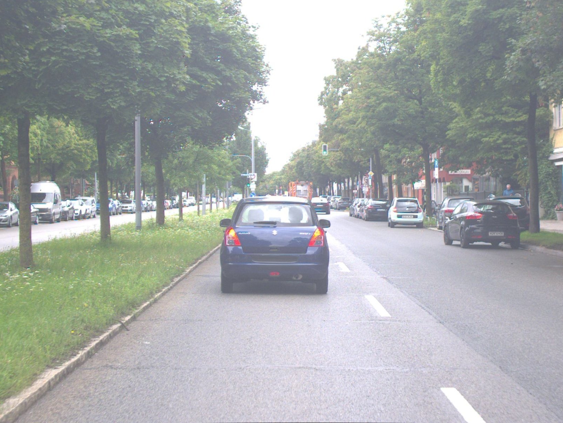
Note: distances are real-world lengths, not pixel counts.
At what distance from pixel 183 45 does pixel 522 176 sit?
191 ft

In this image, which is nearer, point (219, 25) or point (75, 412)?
point (75, 412)

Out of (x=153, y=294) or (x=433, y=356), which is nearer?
(x=433, y=356)

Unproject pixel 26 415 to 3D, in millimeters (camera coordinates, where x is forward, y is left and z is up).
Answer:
(8058, 1696, -1346)

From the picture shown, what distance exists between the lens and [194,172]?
163 ft

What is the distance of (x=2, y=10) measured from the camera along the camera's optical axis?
529 inches

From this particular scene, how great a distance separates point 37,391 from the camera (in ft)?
28.6

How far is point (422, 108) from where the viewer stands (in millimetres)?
65068

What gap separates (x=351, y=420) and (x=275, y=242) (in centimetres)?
950

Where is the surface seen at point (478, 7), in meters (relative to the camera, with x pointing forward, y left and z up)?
(30.73, -5.04, 5.17)

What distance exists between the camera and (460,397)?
9.10 m

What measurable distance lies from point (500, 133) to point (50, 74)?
44711 millimetres

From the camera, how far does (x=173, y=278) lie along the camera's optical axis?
18.8m

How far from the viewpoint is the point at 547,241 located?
35813mm

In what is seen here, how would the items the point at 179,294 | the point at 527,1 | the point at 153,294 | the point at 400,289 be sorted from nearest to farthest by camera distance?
the point at 153,294 → the point at 179,294 → the point at 400,289 → the point at 527,1

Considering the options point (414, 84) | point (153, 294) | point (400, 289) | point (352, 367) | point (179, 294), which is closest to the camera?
point (352, 367)

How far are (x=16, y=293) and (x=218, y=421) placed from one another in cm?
766

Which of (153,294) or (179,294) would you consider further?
(179,294)

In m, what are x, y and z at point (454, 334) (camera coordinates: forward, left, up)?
(13.32, -1.92, -1.35)

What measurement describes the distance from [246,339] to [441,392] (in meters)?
3.50

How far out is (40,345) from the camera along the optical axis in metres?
10.1

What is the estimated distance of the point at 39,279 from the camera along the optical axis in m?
17.7

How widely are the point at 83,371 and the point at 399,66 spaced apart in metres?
58.3
